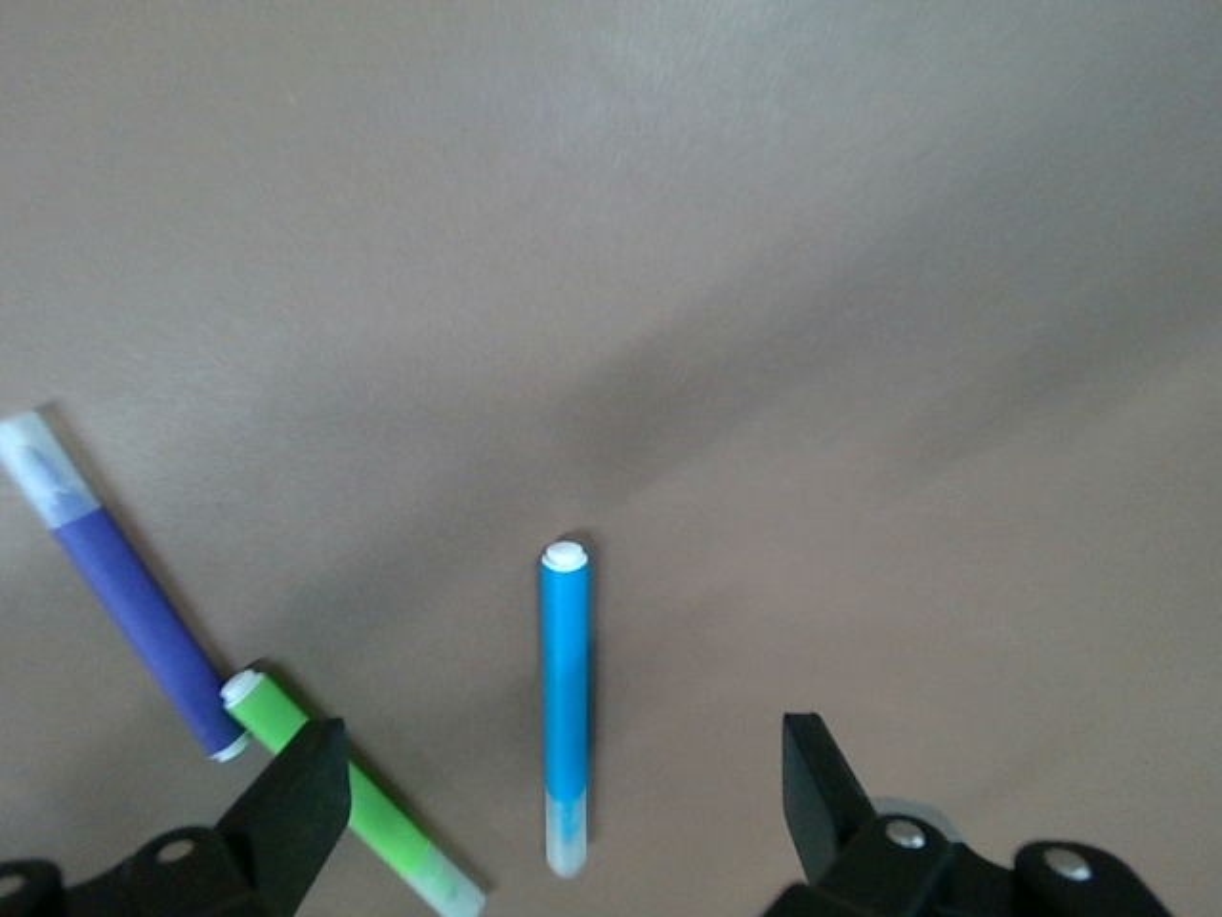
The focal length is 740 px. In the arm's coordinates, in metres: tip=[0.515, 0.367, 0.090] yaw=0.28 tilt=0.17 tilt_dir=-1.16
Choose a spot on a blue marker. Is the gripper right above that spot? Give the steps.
Blue marker: pixel (35, 459)
Spot straight below the gripper: (573, 584)
Gap right in the image ≈ -0.158 m
Gap up in the image ≈ 0.045 m
Image right, in the arm's axes = (cos(yaw), sin(yaw)) = (cos(0.28), sin(0.28)) = (0.961, 0.276)
Image up, in the arm's axes = (-sin(yaw), cos(yaw)) = (-0.276, 0.961)
Move = gap right × image right + gap up × image up = -0.158 × (0.961, 0.276) + 0.045 × (-0.276, 0.961) = (-0.164, 0.000) m
Target = tip + move = (0.515, 0.367) + (-0.164, 0.000) = (0.351, 0.367) m
Length of the move = √((-0.164)² + 0.000²) = 0.164 m
Lined up (within 0.02 m)? 0.164 ≥ 0.02, so no
